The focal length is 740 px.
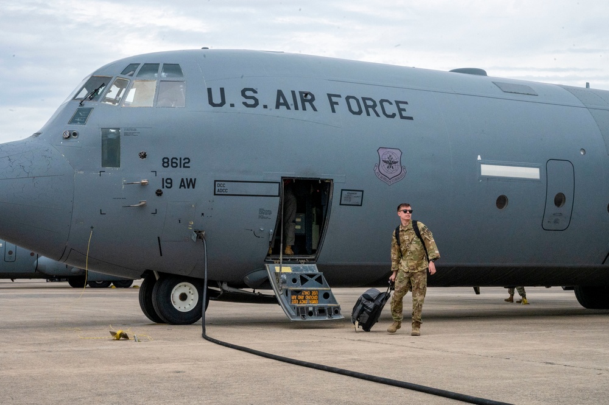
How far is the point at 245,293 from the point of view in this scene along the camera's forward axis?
1380 centimetres

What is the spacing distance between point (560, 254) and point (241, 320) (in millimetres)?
6734

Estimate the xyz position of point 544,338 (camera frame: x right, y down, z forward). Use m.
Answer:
(3.61, 2.05, 11.18)

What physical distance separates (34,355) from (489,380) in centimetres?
536

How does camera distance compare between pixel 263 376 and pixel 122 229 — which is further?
pixel 122 229

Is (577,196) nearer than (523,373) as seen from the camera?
No

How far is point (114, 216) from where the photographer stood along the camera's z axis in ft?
40.7

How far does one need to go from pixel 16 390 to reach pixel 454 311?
13484 mm

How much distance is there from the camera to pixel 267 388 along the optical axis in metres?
6.74

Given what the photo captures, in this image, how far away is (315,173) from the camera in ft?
43.7

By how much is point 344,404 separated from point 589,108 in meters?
12.7

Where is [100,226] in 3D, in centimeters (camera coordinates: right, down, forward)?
(-341, 41, 1240)

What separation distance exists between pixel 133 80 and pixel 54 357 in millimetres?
5788

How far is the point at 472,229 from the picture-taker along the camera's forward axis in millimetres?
14547

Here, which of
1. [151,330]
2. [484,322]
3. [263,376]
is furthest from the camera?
[484,322]

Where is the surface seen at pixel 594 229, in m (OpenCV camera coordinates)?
(6.09, 0.57, 15.55)

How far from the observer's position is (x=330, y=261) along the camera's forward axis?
13664 mm

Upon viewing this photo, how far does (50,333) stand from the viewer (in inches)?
466

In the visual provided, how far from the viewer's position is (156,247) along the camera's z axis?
41.7 feet

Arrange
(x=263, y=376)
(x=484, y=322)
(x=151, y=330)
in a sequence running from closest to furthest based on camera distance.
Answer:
(x=263, y=376), (x=151, y=330), (x=484, y=322)

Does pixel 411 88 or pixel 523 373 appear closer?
pixel 523 373

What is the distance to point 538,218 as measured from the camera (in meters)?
15.0

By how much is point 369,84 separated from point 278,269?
4105 millimetres
